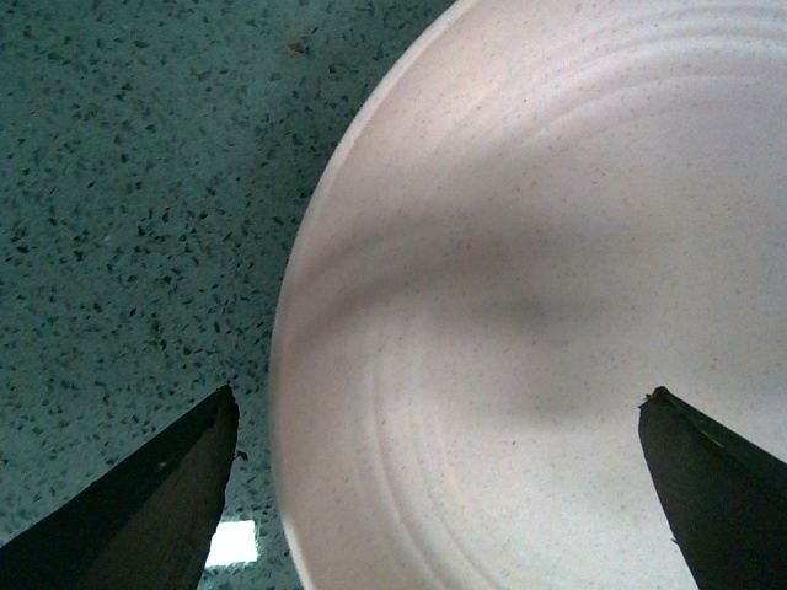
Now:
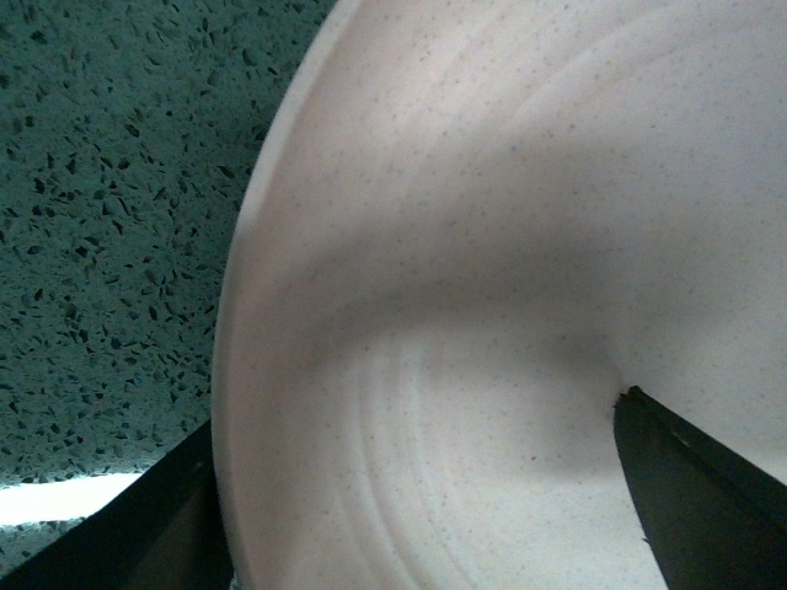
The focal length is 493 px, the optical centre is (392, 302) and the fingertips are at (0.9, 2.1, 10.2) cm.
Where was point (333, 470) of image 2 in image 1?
[352, 442]
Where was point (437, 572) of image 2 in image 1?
[436, 541]
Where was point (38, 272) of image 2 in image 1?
[134, 295]
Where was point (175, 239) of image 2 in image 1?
[237, 270]
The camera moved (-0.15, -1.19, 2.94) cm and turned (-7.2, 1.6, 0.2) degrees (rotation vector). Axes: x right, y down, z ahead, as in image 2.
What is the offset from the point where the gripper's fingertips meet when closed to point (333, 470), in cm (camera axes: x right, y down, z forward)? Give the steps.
In image 1: (352, 442)
Lens distortion: small
Corrected for the turn = (352, 442) rotated by (7.2, -1.6, -0.2) degrees = (340, 377)
Parallax in y = 377 - 470 = -93 px
Pixels from centre = 377 - 302 = 75 px
Depth = (focal length * move down - pixels from centre * move ahead) / parallax = (493 * (-1.19) - 75 * 2.94) / (-93) = (-586.67 - 220.5) / (-93) = -807.17 / (-93) = 8.7 cm
Right of the camera = (x - centre x) * depth / focal length = (333 - 392) * 8.7 / 493 = -1.0 cm
Down from the camera = (y - centre y) * depth / focal length = (470 - 302) * 8.7 / 493 = 3.0 cm
From the fingertips = (right, down, depth) - fingertips = (-1.0, 3.0, 8.7) - (0.9, 2.1, 10.2) = (-1.9, 0.9, -1.5) cm
Between the fingers? yes
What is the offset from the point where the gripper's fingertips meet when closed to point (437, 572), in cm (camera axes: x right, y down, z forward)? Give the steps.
In image 1: (436, 541)
Lens distortion: small
Corrected for the turn = (436, 541) rotated by (7.2, -1.6, -0.2) degrees = (421, 468)
Parallax in y = 468 - 572 = -104 px
Pixels from centre = 468 - 302 = 166 px
Depth = (focal length * move down - pixels from centre * move ahead) / parallax = (493 * (-1.19) - 166 * 2.94) / (-104) = (-586.67 - 488.04) / (-104) = -1074.71 / (-104) = 10.3 cm
Right of the camera = (x - centre x) * depth / focal length = (437 - 392) * 10.3 / 493 = 0.9 cm
Down from the camera = (y - centre y) * depth / focal length = (572 - 302) * 10.3 / 493 = 5.6 cm
From the fingertips = (right, down, depth) - fingertips = (0.9, 5.6, 10.3) - (0.9, 2.1, 10.2) = (0.0, 3.5, 0.1) cm
Between the fingers? no
